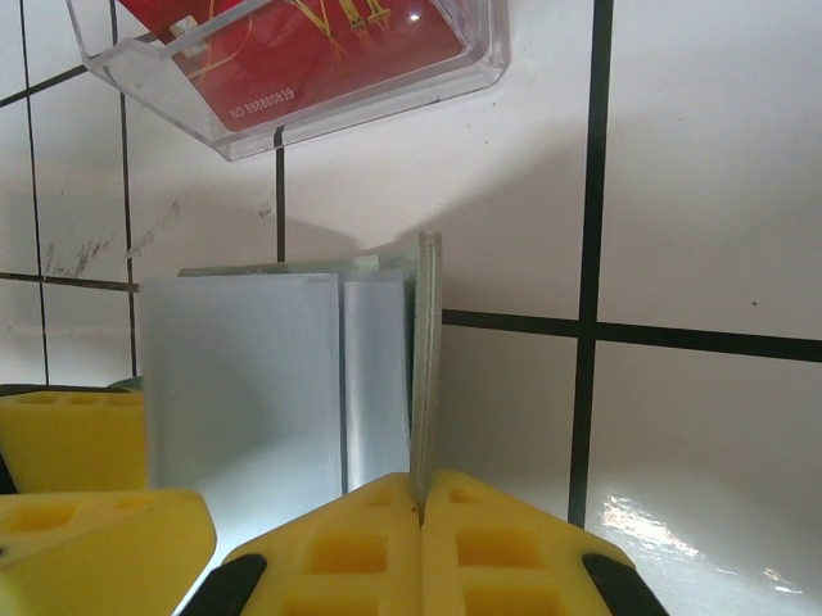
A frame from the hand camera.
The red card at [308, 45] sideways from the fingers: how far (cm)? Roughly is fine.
That's 3 cm to the left.
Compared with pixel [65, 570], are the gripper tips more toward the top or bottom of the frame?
The gripper tips are closer to the top edge than pixel [65, 570].
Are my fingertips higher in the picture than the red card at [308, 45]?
No.
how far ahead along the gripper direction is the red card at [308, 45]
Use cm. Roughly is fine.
Around 7 cm to go.
